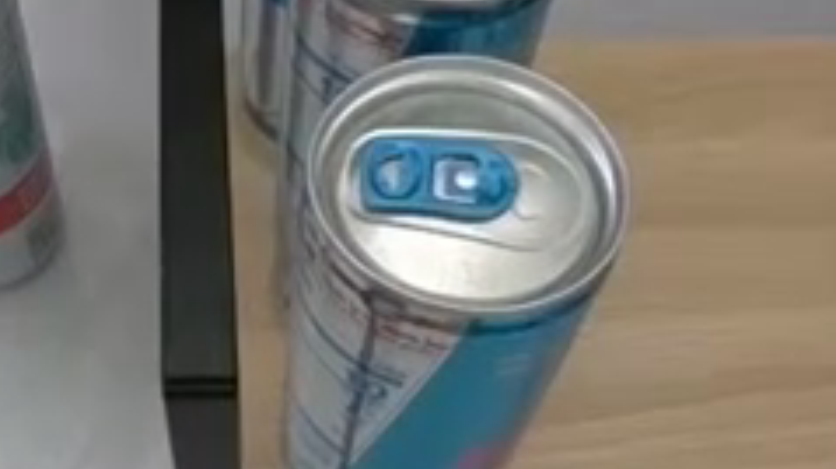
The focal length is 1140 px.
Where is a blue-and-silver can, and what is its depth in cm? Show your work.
Pixel: (466, 187)
Endpoints: (293, 294), (563, 351)
Size in pixels = sqrt((563 - 293)**2 + (351 - 294)**2) = 276 px
Actual size ~ 4.7 cm
Distance from the camera = focal length * actual size / size in pixels = 1140 * 4.7 / 276 = 19.4 cm
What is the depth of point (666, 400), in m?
0.311
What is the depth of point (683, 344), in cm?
32.0
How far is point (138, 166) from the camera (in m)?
0.409
